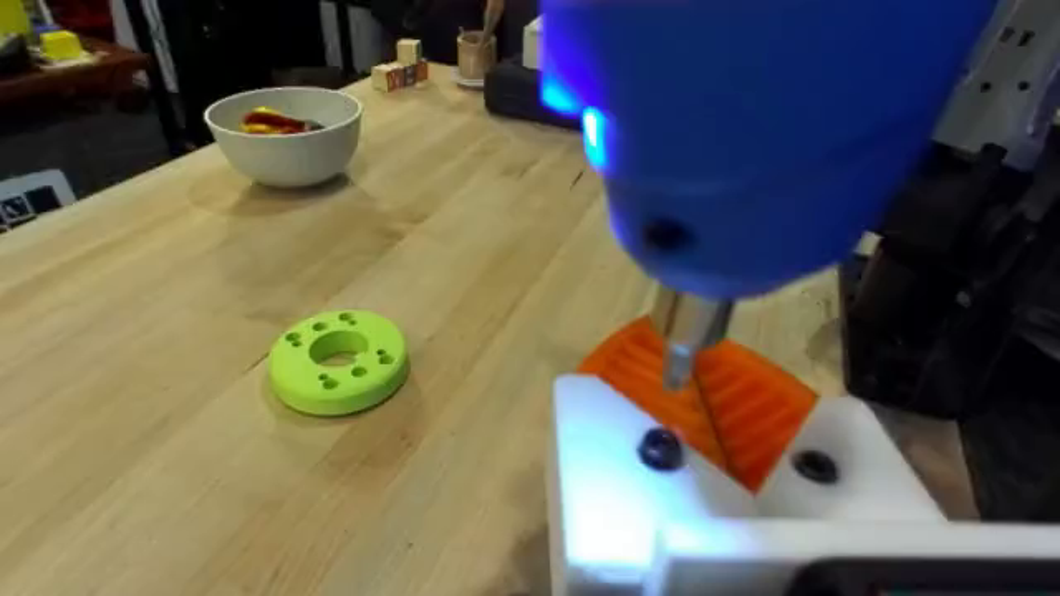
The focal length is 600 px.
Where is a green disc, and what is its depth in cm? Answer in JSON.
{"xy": [337, 356], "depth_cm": 41.7}
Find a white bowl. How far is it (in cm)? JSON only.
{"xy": [289, 159], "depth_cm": 57.7}
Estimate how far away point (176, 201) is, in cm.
59.9
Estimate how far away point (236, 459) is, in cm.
34.7
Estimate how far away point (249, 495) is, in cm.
32.8
